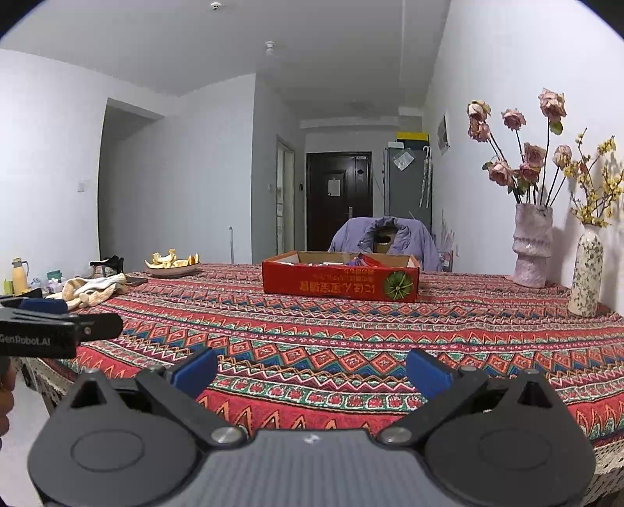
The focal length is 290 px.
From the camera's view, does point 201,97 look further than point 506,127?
Yes

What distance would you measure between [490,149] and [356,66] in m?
2.241

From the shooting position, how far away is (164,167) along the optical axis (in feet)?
10.293

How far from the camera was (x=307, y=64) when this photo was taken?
2.556 metres

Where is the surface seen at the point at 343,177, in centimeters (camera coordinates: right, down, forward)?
(52.7, -182.0, 483.8)

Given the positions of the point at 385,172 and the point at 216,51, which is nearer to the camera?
the point at 216,51

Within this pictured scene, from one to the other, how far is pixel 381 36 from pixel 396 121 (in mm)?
2360

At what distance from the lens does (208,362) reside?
0.381 feet

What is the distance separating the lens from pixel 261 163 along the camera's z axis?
10.539 ft

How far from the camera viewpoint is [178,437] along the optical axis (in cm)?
5.0

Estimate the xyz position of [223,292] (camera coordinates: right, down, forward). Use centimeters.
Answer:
(-19.9, 2.4, 62.1)

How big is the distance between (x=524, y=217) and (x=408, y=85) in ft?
9.981

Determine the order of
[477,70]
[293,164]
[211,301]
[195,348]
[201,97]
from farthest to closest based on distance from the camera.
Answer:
[293,164]
[201,97]
[477,70]
[211,301]
[195,348]

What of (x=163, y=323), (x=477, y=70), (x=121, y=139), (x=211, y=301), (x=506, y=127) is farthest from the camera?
(x=121, y=139)

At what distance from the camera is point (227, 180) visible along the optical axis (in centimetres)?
300.9

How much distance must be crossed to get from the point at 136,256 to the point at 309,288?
3.816 metres

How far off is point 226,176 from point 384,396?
3218 millimetres

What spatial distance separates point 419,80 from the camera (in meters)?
2.537

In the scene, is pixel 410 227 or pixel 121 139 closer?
pixel 410 227

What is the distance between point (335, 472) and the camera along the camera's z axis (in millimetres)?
45

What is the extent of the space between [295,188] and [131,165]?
260.3cm

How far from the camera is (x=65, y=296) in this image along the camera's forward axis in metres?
0.470

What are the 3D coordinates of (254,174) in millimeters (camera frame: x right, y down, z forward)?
(-660, -1193, 3022)
